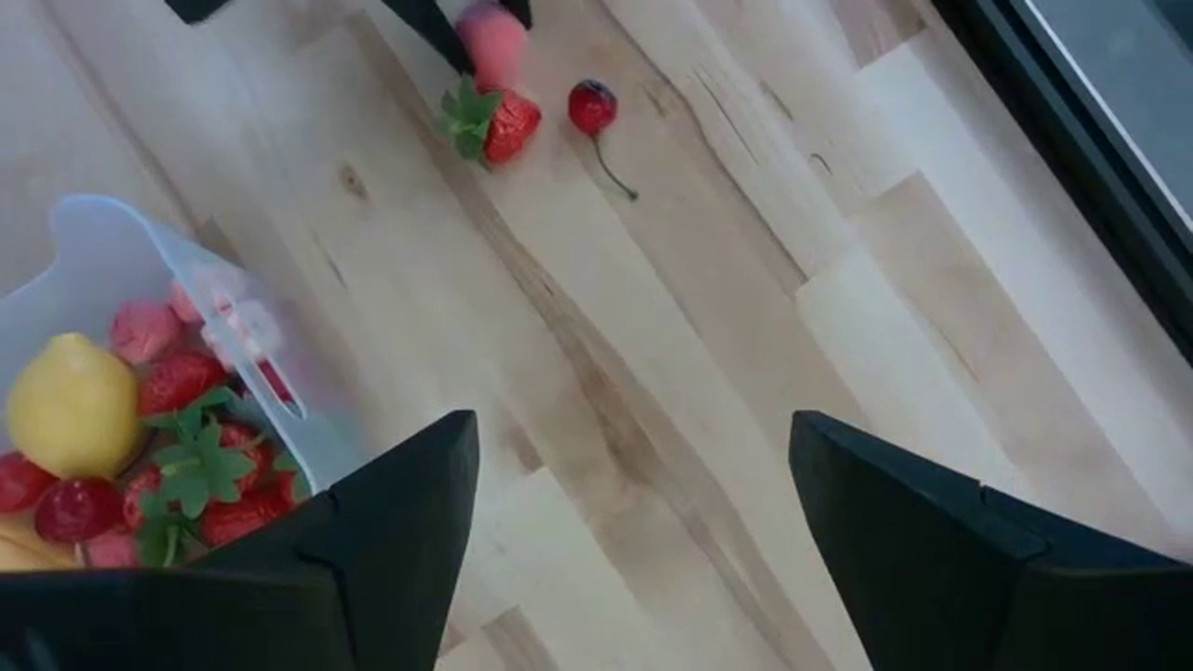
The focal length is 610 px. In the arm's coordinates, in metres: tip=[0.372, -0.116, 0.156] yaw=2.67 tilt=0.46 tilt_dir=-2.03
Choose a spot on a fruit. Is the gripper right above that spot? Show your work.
Fruit: pixel (71, 394)
Spot straight below the gripper: (621, 409)
Error right in the image ≈ -0.209 m
Error up in the image ≈ 0.007 m
Image right, in the arm's axes = (cos(yaw), sin(yaw)) = (cos(2.67), sin(2.67)) = (-0.891, 0.454)
Image up, in the arm's axes = (-sin(yaw), cos(yaw)) = (-0.454, -0.891)
Move = error right × image right + error up × image up = -0.209 × (-0.891, 0.454) + 0.007 × (-0.454, -0.891) = (0.183, -0.101) m
Goal = tip + move = (0.372, -0.116) + (0.183, -0.101) = (0.555, -0.217) m
Distance to move = √(0.183² + (-0.101)²) = 0.209 m
Lined up (within 0.02 m)? 0.209 ≥ 0.02, so no
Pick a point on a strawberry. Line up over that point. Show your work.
Strawberry: pixel (189, 371)
Spot straight below the gripper: (621, 409)
Error right in the image ≈ -0.171 m
Error up in the image ≈ 0.015 m
Image right, in the arm's axes = (cos(yaw), sin(yaw)) = (cos(2.67), sin(2.67)) = (-0.891, 0.454)
Image up, in the arm's axes = (-sin(yaw), cos(yaw)) = (-0.454, -0.891)
Move = error right × image right + error up × image up = -0.171 × (-0.891, 0.454) + 0.015 × (-0.454, -0.891) = (0.146, -0.091) m
Goal = tip + move = (0.372, -0.116) + (0.146, -0.091) = (0.518, -0.207) m
Distance to move = √(0.146² + (-0.091)²) = 0.172 m
Lined up before moving (within 0.02 m)? 0.172 ≥ 0.02, so no
